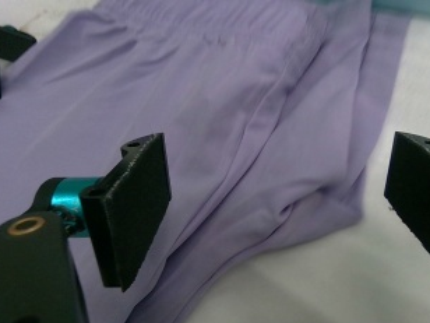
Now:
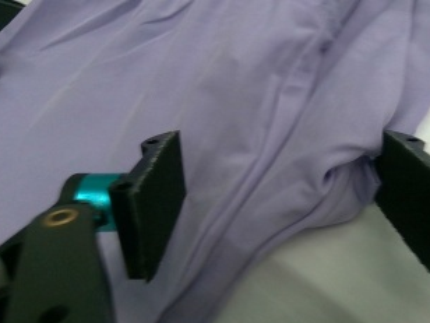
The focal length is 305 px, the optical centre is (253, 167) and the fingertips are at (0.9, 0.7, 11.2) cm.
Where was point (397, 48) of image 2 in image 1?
[346, 97]
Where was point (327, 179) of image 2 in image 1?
[285, 210]
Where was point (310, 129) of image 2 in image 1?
[273, 160]
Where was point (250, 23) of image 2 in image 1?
[225, 68]
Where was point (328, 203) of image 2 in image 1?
[286, 229]
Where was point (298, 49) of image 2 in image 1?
[262, 92]
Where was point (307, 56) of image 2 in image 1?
[271, 98]
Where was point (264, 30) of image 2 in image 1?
[234, 75]
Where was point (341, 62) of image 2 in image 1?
[301, 105]
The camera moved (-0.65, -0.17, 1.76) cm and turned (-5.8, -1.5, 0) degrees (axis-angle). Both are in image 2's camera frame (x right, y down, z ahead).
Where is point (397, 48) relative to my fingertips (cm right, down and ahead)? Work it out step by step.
In image 1: (346, 97)
Lens distortion: small
With the camera's turn undone = (346, 97) rotated by (5.8, 1.5, 0) degrees = (358, 63)
Parallax in x = 358 - 397 = -39 px
Pixels from centre = 358 - 253 = 105 px
Depth = (focal length · move right - pixels from centre · move ahead) / parallax = (305 · (-0.65) - 105 · 1.76) / (-39) = (-198.25 - 184.8) / (-39) = -383.05 / (-39) = 9.8 cm
Right of the camera = (x - centre x) · depth / focal length = (397 - 253) · 9.8 / 305 = 4.6 cm
Down from the camera = (y - centre y) · depth / focal length = (48 - 167) · 9.8 / 305 = -3.8 cm
From the fingertips = (right, down, depth) - fingertips = (4.6, -3.8, 9.8) - (0.9, 0.7, 11.2) = (3.7, -4.5, -1.4) cm
Between the fingers? no
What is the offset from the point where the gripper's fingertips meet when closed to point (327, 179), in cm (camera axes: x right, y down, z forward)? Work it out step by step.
In image 1: (285, 210)
Lens distortion: small
With the camera's turn undone = (285, 210) rotated by (5.8, 1.5, 0) degrees = (293, 179)
Parallax in x = 293 - 327 = -34 px
Pixels from centre = 293 - 253 = 40 px
Depth = (focal length · move right - pixels from centre · move ahead) / parallax = (305 · (-0.65) - 40 · 1.76) / (-34) = (-198.25 - 70.4) / (-34) = -268.65 / (-34) = 7.9 cm
Right of the camera = (x - centre x) · depth / focal length = (327 - 253) · 7.9 / 305 = 1.9 cm
Down from the camera = (y - centre y) · depth / focal length = (179 - 167) · 7.9 / 305 = 0.3 cm
From the fingertips = (right, down, depth) - fingertips = (1.9, 0.3, 7.9) - (0.9, 0.7, 11.2) = (1.0, -0.4, -3.3) cm
Between the fingers? maybe
